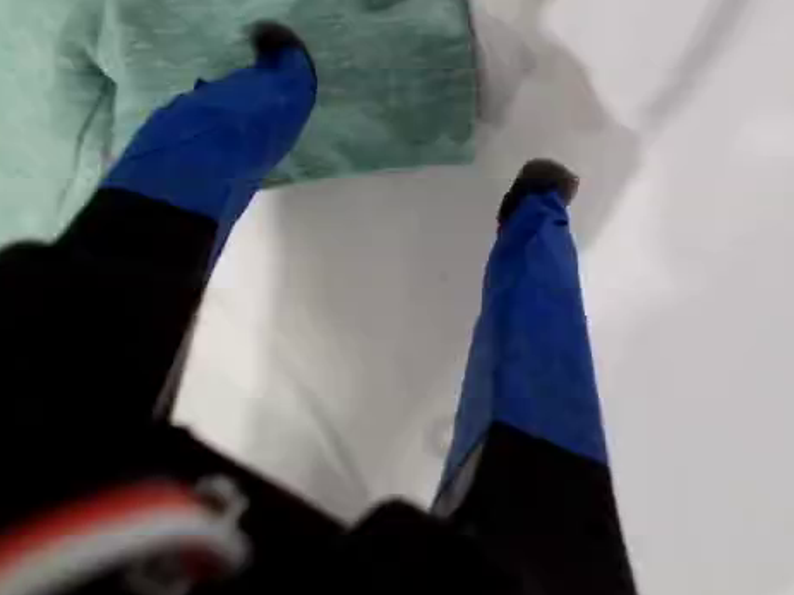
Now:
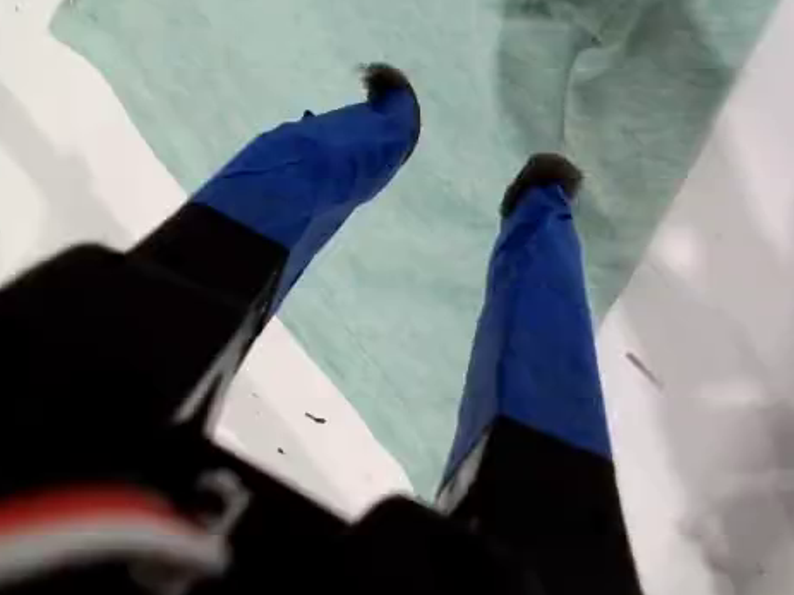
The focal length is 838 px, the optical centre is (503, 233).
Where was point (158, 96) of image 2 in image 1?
out of view
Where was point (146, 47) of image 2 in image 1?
out of view
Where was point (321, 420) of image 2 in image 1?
out of view
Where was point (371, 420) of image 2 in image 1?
out of view
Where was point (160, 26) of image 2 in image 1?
out of view
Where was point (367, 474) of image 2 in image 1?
out of view
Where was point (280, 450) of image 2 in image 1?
out of view
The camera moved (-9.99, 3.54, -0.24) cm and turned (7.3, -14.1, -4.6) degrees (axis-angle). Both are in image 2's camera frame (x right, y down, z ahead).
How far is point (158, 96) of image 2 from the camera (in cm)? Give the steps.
Same point in image 1: out of view, so can't triangulate
Depth by eye: about 35.4 cm
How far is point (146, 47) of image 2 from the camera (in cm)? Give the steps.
Same point in image 1: out of view, so can't triangulate
Depth by eye: about 34.8 cm
